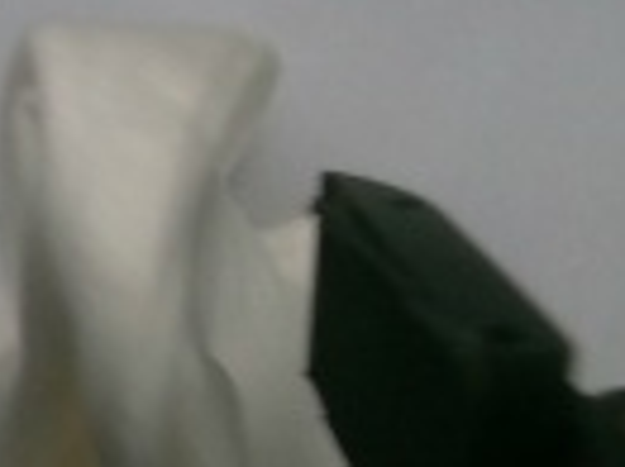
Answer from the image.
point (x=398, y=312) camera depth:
3 inches
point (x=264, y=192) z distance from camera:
11 inches
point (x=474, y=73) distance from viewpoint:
12 inches
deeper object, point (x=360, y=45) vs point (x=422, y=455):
Point (x=360, y=45)
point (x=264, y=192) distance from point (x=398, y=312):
8 inches
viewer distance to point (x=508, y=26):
12 inches
